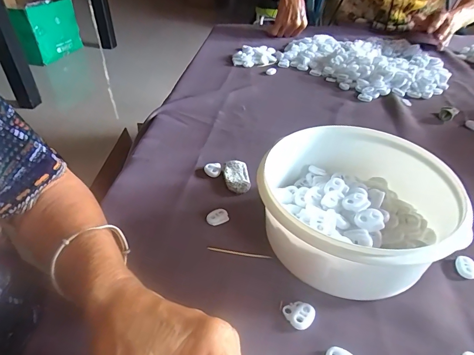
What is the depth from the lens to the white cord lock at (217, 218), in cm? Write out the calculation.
Opposite edges: (206, 221), (228, 213)
Actual span across the line of sight ≈ 2.3 cm
Apparent span = √((228 − 206)² + (221 − 213)²) = 23 px
Focal length ≈ 330 px
Depth = focal length × actual span / apparent span = 330 × 2.3 / 23 = 33.0 cm
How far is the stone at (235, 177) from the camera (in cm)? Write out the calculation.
Opposite edges: (237, 160), (237, 194)
Actual span across the line of sight ≈ 3.9 cm
Apparent span = 194 − 160 = 34 px
Depth = focal length × actual span / apparent span = 330 × 3.9 / 34 = 37.9 cm
